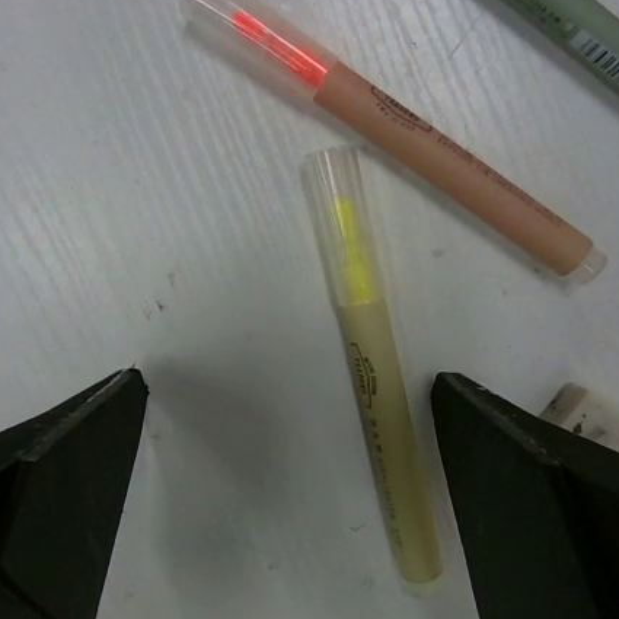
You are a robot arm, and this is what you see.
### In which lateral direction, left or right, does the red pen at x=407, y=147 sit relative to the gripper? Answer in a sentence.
I'm going with right.

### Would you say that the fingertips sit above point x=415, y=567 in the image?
Yes.

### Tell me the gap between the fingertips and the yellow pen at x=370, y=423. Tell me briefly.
My estimate: 2.4 cm.

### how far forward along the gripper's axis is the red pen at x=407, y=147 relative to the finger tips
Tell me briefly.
3.8 cm along the approach axis.

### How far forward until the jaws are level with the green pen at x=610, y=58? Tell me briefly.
Approximately 4.8 cm.

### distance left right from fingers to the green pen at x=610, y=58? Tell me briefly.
Probably 7.6 cm to the right.

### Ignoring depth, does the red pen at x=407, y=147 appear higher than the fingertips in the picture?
Yes.

